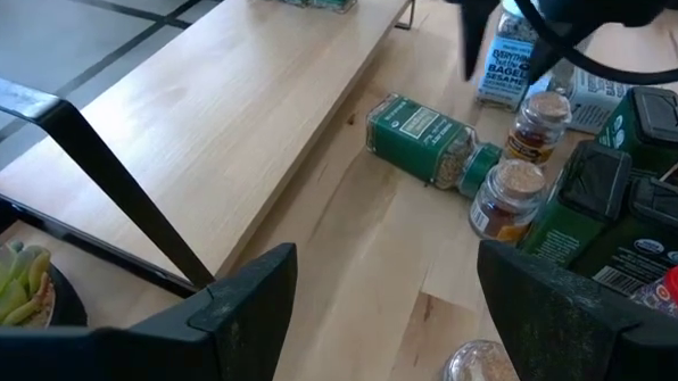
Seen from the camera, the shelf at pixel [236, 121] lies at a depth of 30.2 cm.
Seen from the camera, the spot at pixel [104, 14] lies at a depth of 221.6 cm.
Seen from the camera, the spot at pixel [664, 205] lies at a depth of 19.3 cm.
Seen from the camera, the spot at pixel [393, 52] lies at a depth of 43.2 cm.
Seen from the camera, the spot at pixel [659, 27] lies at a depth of 44.9 cm.
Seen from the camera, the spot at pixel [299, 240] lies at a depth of 28.2 cm.
